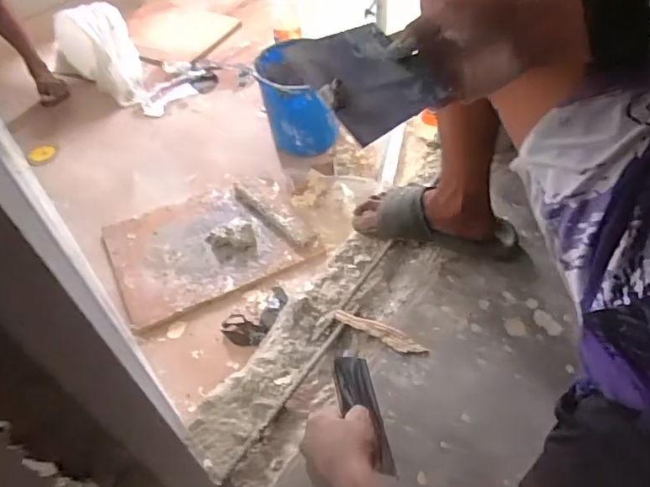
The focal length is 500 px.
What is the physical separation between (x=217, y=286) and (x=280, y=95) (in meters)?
0.525

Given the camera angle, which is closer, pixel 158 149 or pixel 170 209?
pixel 170 209

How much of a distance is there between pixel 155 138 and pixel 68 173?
27.3 cm

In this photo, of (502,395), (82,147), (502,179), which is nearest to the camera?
(502,395)

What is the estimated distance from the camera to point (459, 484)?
64.2cm

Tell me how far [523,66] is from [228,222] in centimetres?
94.4

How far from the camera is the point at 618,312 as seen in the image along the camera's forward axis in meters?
0.449

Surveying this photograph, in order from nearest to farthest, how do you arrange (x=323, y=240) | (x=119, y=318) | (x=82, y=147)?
(x=119, y=318)
(x=323, y=240)
(x=82, y=147)

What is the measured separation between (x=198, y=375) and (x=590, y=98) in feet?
2.928

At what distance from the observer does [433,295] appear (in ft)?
2.706

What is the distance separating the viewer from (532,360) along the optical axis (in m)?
0.748

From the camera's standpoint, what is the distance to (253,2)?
6.951 feet

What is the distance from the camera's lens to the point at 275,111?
136.8 centimetres

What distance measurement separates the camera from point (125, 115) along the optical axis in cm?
165.7

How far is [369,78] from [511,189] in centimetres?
60.4

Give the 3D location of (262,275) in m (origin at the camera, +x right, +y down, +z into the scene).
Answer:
(-0.149, 0.075, 1.196)

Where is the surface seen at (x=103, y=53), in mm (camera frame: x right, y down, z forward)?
(-763, -653, 1724)

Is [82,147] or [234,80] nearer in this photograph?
[82,147]

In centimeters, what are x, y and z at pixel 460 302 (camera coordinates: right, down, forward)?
(21.9, 9.6, 81.2)

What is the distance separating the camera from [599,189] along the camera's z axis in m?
0.495

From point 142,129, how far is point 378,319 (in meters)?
1.187

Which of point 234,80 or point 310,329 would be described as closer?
point 310,329

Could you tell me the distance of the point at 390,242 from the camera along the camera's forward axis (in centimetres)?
90.9
